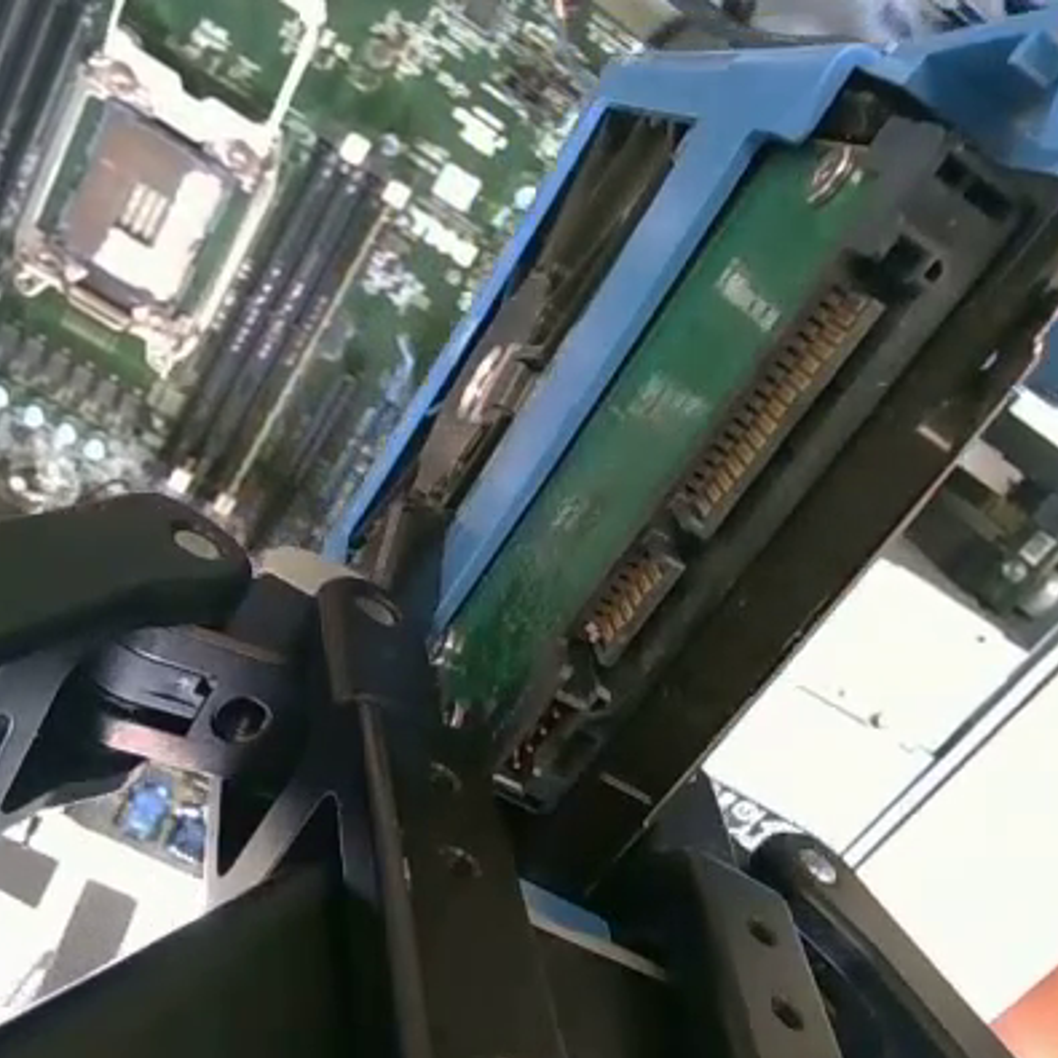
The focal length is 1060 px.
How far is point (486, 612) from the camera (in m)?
0.125
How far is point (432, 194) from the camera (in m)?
0.389
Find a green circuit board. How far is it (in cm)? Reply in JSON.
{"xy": [762, 266], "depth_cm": 10.0}
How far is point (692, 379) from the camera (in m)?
0.104
